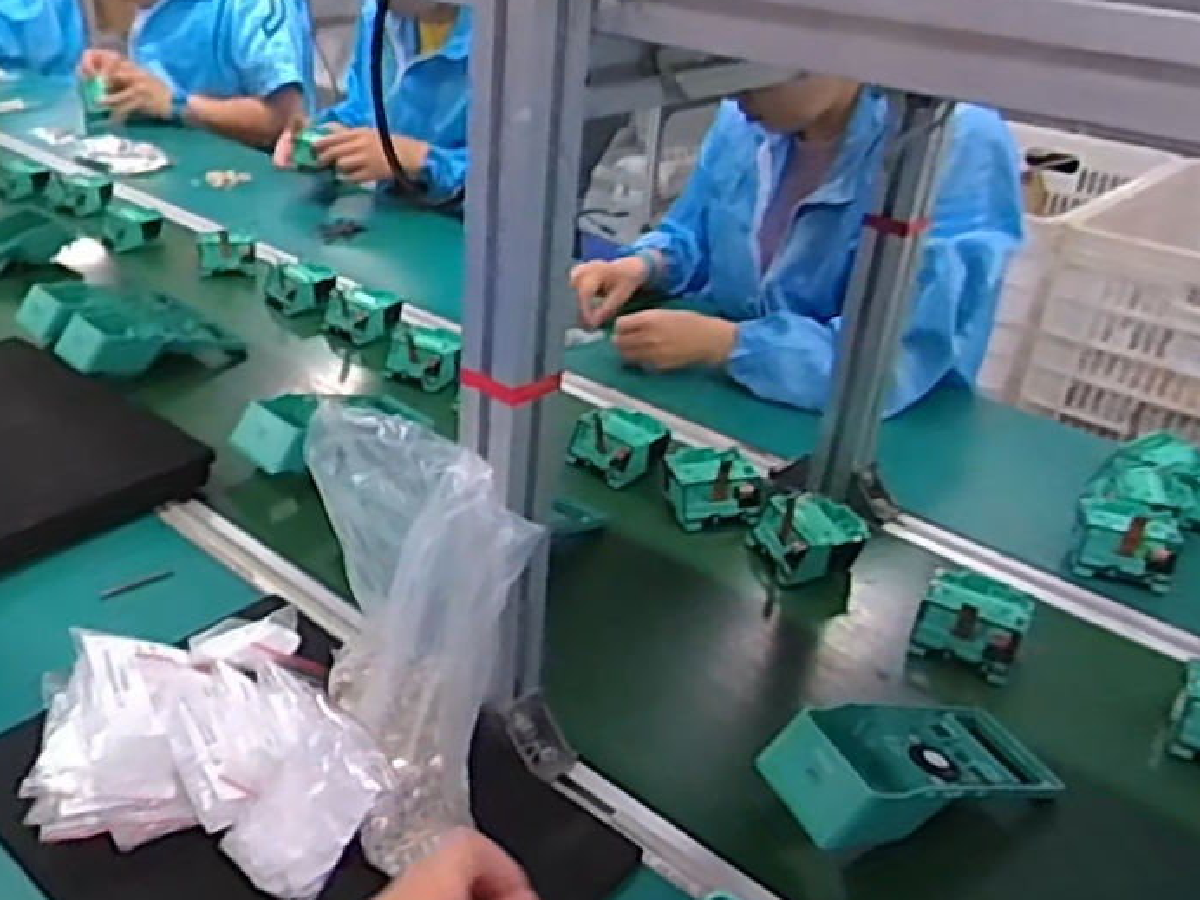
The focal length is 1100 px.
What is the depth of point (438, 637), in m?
0.58
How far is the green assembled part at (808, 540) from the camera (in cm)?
90.6
